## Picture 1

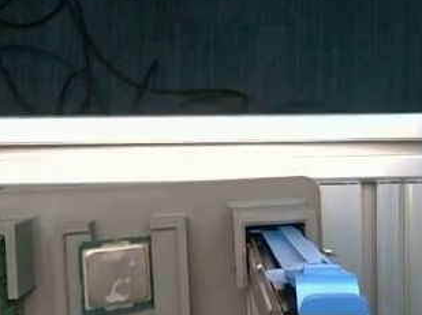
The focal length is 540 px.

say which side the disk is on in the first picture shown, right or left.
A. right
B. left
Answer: A
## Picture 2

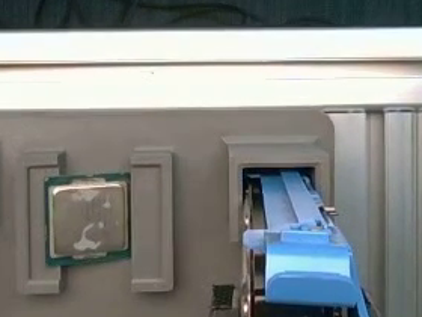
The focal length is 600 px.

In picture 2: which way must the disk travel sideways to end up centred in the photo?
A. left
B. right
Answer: A
